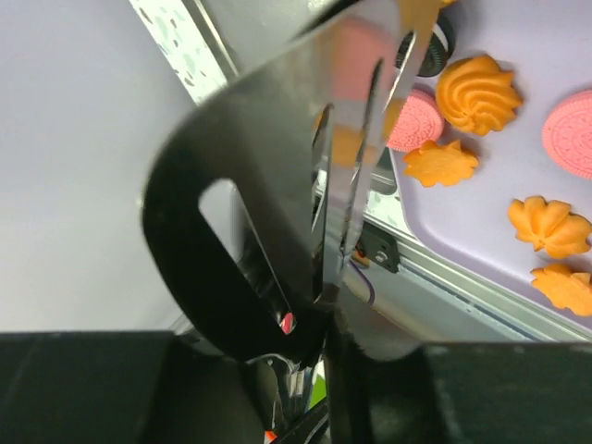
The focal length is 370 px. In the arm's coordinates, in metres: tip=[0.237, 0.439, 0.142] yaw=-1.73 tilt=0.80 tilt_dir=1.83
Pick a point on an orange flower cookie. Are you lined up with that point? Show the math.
Orange flower cookie: pixel (477, 99)
Where the gripper would land if it went straight down: (455, 113)
Offset right in the image ≈ 0.006 m
Offset up in the image ≈ 0.014 m
Image right, in the arm's axes = (cos(yaw), sin(yaw)) = (cos(-1.73), sin(-1.73)) = (-0.159, -0.987)
Image up, in the arm's axes = (-sin(yaw), cos(yaw)) = (0.987, -0.159)
Move = offset right · image right + offset up · image up = 0.006 · (-0.159, -0.987) + 0.014 · (0.987, -0.159) = (0.013, -0.008) m
New position = tip + move = (0.237, 0.439) + (0.013, -0.008) = (0.250, 0.431) m
Distance to move = √(0.013² + (-0.008)²) = 0.015 m
Lined up (within 0.02 m)? 0.015 < 0.02, so yes
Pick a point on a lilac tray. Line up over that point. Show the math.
Lilac tray: pixel (539, 39)
Where the gripper would land if it went straight down: (455, 113)
Offset right in the image ≈ 0.012 m
Offset up in the image ≈ 0.043 m
Image right, in the arm's axes = (cos(yaw), sin(yaw)) = (cos(-1.73), sin(-1.73)) = (-0.159, -0.987)
Image up, in the arm's axes = (-sin(yaw), cos(yaw)) = (0.987, -0.159)
Move = offset right · image right + offset up · image up = 0.012 · (-0.159, -0.987) + 0.043 · (0.987, -0.159) = (0.041, -0.019) m
New position = tip + move = (0.237, 0.439) + (0.041, -0.019) = (0.278, 0.420) m
Distance to move = √(0.041² + (-0.019)²) = 0.045 m
Lined up already (within 0.02 m)? 0.045 ≥ 0.02, so no
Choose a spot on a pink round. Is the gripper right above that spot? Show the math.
Pink round: pixel (568, 125)
Where the gripper would land if it went straight down: (455, 113)
Offset right in the image ≈ 0.043 m
Offset up in the image ≈ 0.021 m, after correcting for the viewing angle (in raw pixels, the point is below the landing spot)
Image right, in the arm's axes = (cos(yaw), sin(yaw)) = (cos(-1.73), sin(-1.73)) = (-0.159, -0.987)
Image up, in the arm's axes = (-sin(yaw), cos(yaw)) = (0.987, -0.159)
Move = offset right · image right + offset up · image up = 0.043 · (-0.159, -0.987) + 0.021 · (0.987, -0.159) = (0.014, -0.046) m
New position = tip + move = (0.237, 0.439) + (0.014, -0.046) = (0.251, 0.393) m
Distance to move = √(0.014² + (-0.046)²) = 0.048 m
Lined up (within 0.02 m)? 0.048 ≥ 0.02, so no
